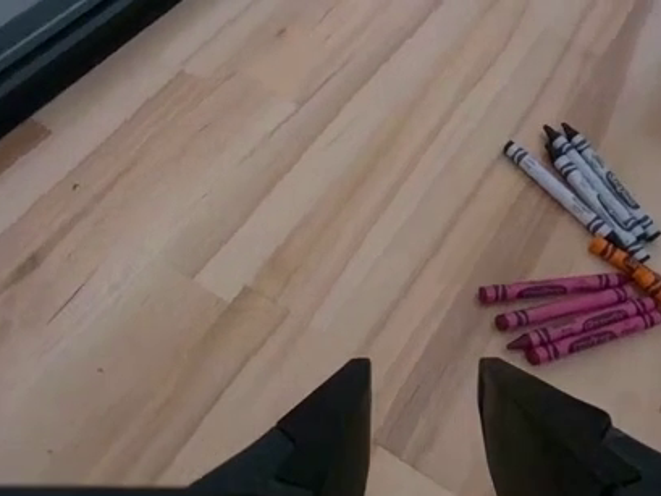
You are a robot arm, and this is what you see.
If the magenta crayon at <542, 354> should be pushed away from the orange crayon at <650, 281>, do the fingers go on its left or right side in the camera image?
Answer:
right
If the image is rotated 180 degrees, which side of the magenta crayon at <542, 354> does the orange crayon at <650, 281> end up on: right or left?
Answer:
left
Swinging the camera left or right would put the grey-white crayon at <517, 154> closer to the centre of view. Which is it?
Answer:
right
